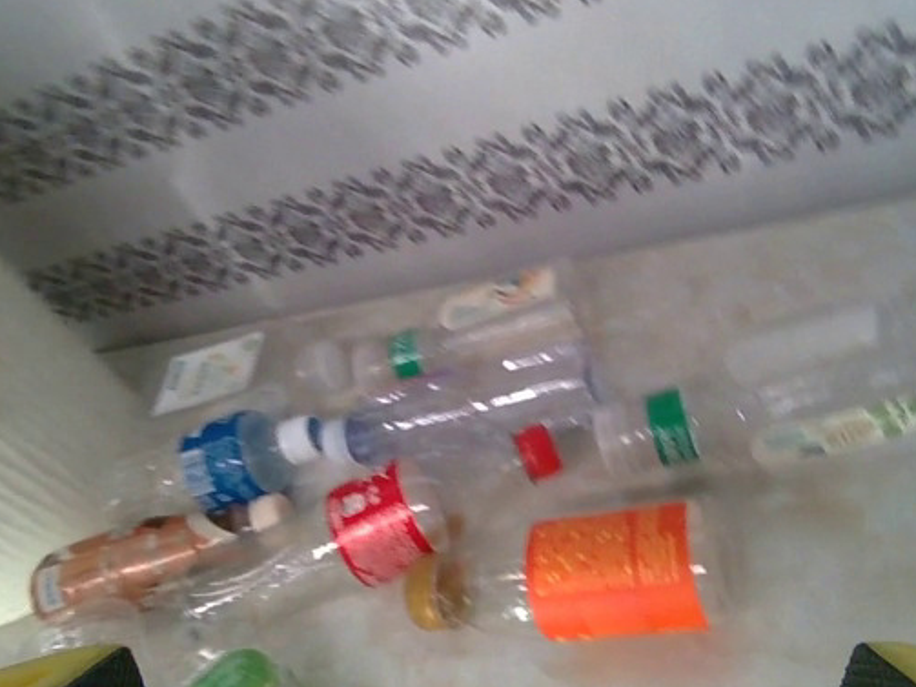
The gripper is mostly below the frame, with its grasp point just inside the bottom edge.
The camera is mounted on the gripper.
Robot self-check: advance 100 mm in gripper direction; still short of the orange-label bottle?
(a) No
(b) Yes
b
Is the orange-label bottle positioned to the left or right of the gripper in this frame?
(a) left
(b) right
b
